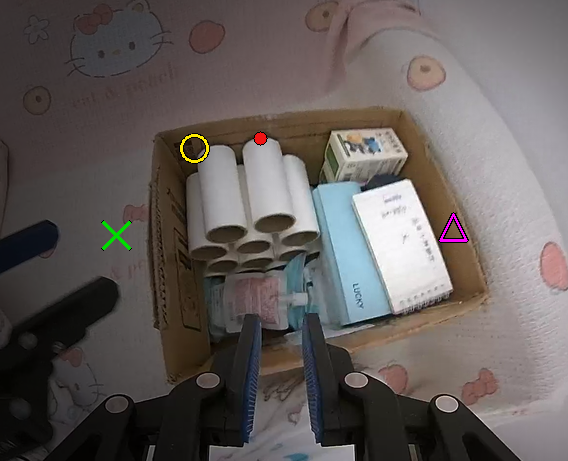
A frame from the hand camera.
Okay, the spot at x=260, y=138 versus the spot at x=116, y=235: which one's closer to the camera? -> The spot at x=260, y=138
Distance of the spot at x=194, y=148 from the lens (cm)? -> 33.2 centimetres
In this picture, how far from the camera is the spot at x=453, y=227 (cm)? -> 29.4 centimetres
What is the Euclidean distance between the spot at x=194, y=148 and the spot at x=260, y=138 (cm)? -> 7.8 centimetres
